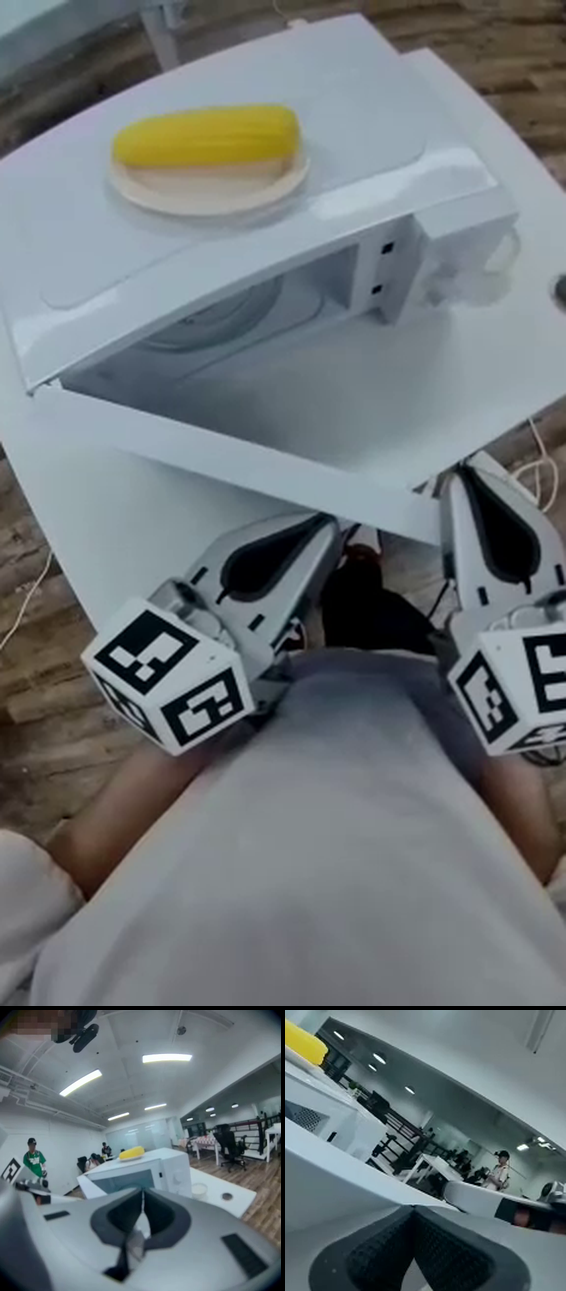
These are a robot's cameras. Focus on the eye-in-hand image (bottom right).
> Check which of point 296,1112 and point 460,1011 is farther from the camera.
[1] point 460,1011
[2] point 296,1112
[1]
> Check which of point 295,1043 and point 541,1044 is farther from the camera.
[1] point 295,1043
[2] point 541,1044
[2]
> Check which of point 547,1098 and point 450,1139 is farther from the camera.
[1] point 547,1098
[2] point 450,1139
[2]
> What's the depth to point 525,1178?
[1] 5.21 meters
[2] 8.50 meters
[1]
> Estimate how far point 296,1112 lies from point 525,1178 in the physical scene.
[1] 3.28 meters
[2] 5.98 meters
[2]
